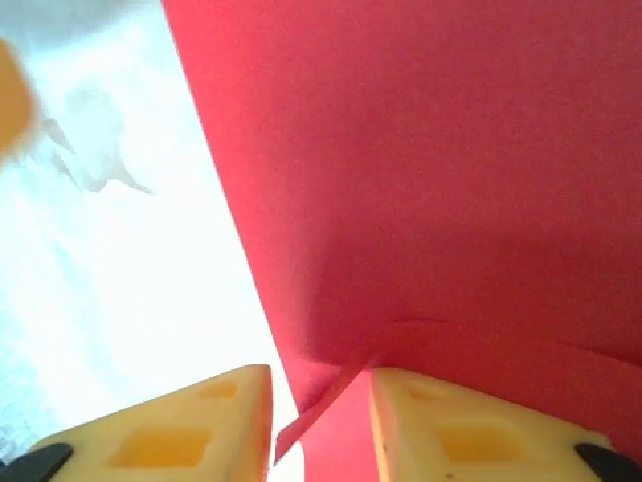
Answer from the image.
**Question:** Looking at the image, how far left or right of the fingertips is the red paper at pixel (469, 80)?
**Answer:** Estimate: 17 millimeters to the right.

